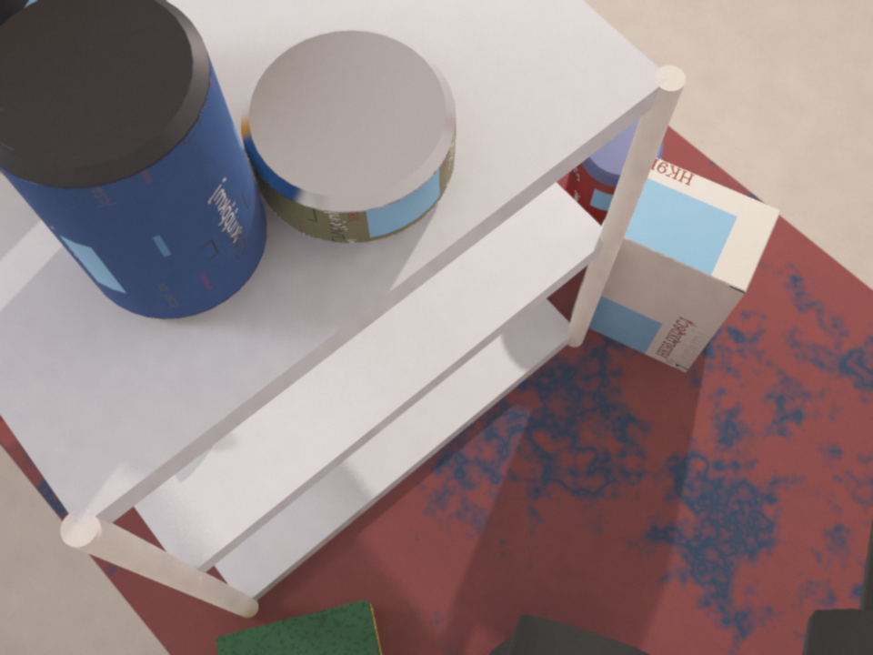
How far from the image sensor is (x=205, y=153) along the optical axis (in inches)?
11.61

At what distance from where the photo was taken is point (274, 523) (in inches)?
25.37

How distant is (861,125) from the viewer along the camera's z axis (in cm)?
155.0

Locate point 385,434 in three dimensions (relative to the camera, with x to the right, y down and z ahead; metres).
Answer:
(-0.037, 0.076, 0.667)

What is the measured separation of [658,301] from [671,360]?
0.085 meters

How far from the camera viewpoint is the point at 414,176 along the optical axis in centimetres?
35.5

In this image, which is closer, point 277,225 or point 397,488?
point 277,225

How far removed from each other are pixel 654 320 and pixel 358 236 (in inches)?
13.17

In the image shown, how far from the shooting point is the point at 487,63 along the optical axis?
0.416m

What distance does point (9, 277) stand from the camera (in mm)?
378

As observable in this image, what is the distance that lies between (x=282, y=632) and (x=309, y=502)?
89 mm

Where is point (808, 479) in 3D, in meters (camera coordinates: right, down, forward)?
(0.267, 0.109, 0.671)

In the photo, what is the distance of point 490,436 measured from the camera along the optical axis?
2.243 ft

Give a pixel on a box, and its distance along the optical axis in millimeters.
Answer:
(681,265), 570 millimeters

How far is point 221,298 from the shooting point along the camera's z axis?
36.6 centimetres

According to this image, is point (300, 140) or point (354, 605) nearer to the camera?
point (300, 140)
